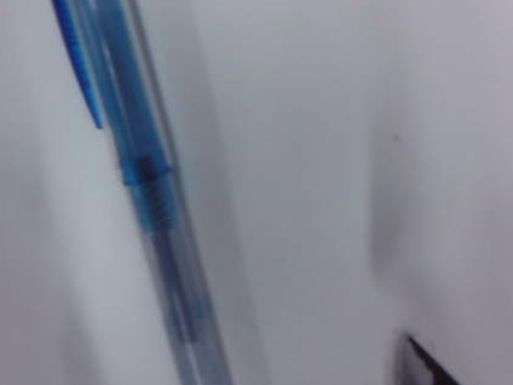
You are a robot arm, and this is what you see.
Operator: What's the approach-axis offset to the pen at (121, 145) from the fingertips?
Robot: The pen at (121, 145): 46 millimeters.
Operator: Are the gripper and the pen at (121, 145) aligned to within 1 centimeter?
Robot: No.
